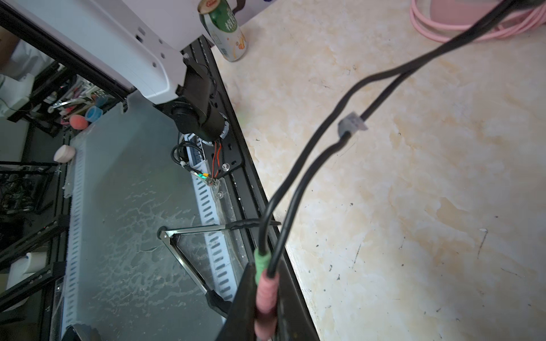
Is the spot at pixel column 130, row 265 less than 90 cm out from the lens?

Yes

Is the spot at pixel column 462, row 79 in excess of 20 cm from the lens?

Yes

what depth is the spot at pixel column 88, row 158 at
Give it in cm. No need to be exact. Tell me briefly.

Estimated at 56 cm.

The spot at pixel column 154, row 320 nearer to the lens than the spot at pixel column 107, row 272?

Yes

